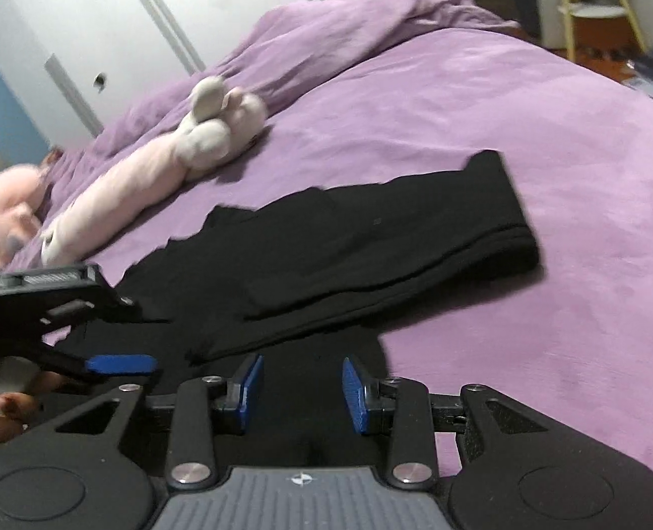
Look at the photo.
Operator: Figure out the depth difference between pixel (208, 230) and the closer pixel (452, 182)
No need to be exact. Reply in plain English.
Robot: Along the optical axis, pixel (208, 230) is offset behind pixel (452, 182) by 16 cm.
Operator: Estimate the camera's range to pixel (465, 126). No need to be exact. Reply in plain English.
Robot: Measured from the camera, pixel (465, 126) is 36 cm away.
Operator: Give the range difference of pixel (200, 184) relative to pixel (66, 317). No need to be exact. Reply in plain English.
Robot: The distance from the camera to pixel (200, 184) minus the distance to pixel (66, 317) comes out to 45 cm.
